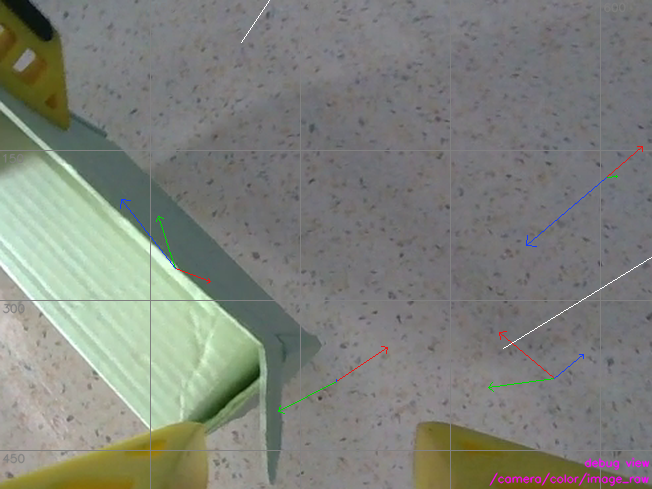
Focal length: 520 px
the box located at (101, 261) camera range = 5.5in.
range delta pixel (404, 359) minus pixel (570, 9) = -1.7in.
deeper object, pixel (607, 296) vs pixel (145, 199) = Pixel (607, 296).
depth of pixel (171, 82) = 11.1in.
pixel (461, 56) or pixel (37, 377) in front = Pixel (37, 377).
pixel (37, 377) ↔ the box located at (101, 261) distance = 5.8in.
